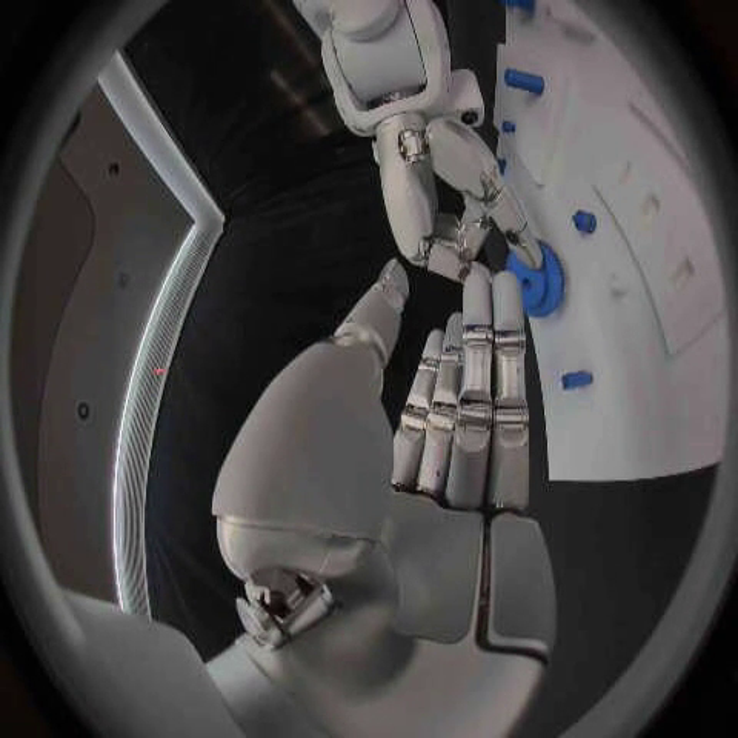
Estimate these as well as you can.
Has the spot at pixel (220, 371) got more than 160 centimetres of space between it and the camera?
No.

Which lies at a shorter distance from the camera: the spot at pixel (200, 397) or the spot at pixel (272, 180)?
spot at pixel (200, 397)

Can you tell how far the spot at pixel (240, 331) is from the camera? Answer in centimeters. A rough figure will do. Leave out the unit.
81

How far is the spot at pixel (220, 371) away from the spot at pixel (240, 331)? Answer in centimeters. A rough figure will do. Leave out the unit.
16

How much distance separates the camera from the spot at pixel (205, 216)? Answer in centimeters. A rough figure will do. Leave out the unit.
108

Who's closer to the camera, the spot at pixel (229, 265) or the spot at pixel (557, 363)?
spot at pixel (557, 363)

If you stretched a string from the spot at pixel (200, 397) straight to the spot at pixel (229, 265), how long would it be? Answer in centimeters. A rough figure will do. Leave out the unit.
68

